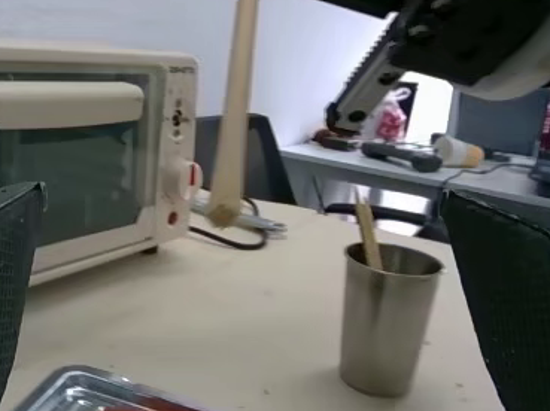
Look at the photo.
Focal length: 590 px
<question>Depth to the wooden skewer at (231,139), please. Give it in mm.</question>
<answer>132 millimeters</answer>
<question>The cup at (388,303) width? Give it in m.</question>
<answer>0.052 meters</answer>
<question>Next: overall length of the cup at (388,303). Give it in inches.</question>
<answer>3.9 inches</answer>
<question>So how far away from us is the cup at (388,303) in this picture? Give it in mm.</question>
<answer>366 millimeters</answer>
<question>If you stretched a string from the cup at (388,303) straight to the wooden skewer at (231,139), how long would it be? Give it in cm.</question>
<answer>27.4 centimeters</answer>
